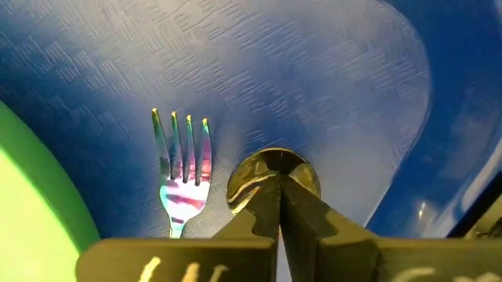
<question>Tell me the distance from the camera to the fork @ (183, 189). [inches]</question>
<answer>Around 5 in</answer>
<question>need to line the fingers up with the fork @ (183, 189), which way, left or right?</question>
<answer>Left</answer>
